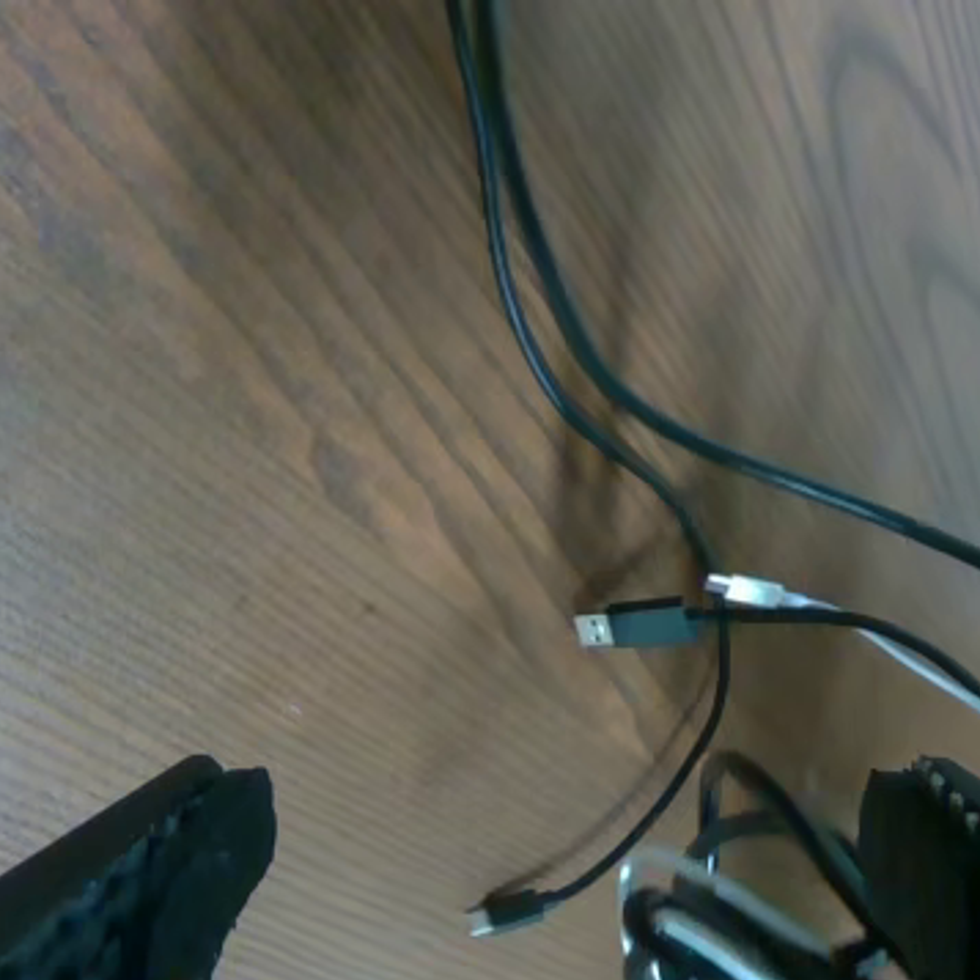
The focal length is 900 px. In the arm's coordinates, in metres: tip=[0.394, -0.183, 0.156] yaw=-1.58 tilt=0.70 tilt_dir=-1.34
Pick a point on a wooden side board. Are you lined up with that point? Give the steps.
Wooden side board: pixel (146, 492)
Spot straight below the gripper: (138, 472)
Gap right in the image ≈ 0.001 m
Gap up in the image ≈ -0.006 m
Image right, in the arm's axes = (cos(yaw), sin(yaw)) = (cos(-1.58), sin(-1.58)) = (-0.009, -1.000)
Image up, in the arm's axes = (-sin(yaw), cos(yaw)) = (1.000, -0.009)
Move = gap right · image right + gap up · image up = 0.001 · (-0.009, -1.000) + (-0.006) · (1.000, -0.009) = (-0.006, -0.001) m
Goal = tip + move = (0.394, -0.183) + (-0.006, -0.001) = (0.388, -0.184) m
Distance to move = √((-0.006)² + (-0.001)²) = 0.006 m
Lined up (within 0.02 m)? 0.006 < 0.02, so yes
